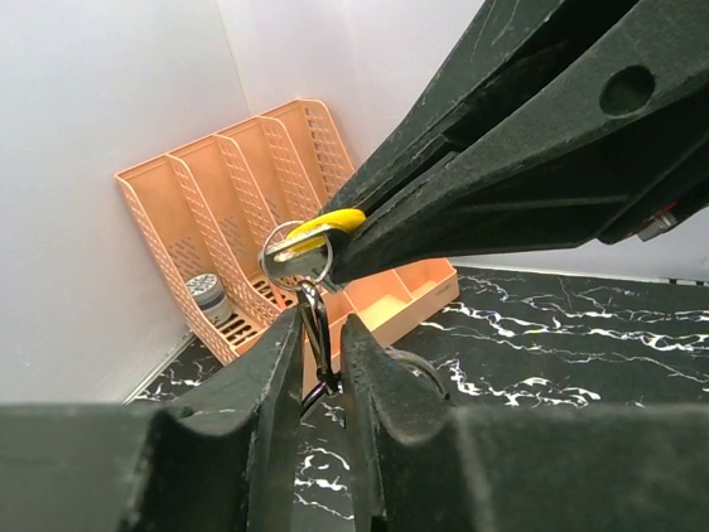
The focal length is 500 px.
300 mm: is the orange divided tray located at <178, 216> farther than that from the camera?
Answer:
Yes
In this picture, how far from the camera is the spot at pixel <538, 238>?
Answer:
145 mm
Looking at this photo, is the spot at pixel <544, 82> or the spot at pixel <138, 159> farther from where the picture was taken?
Answer:
The spot at pixel <138, 159>
Give me the range from the camera to the yellow key located at <329, 221>.
Answer:
126 mm
